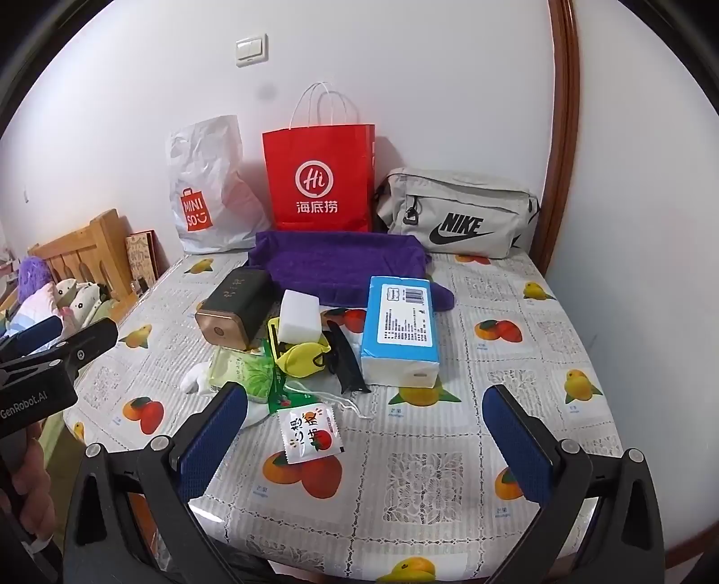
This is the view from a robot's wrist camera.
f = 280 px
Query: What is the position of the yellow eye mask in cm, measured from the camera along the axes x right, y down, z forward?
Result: (-7.3, 6.4, 31.7)
